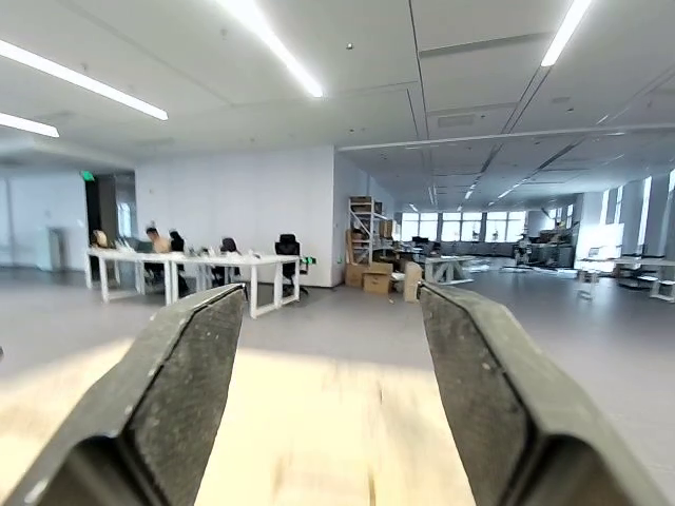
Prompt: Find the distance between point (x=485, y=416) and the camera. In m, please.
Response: 0.06 m

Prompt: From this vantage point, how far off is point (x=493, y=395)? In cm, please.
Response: 6 cm

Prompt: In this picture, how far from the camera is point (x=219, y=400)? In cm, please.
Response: 8 cm

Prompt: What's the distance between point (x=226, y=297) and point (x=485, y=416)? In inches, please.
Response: 3 in

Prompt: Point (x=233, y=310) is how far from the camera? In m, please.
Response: 0.09 m

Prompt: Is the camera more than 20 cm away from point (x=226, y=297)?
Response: no

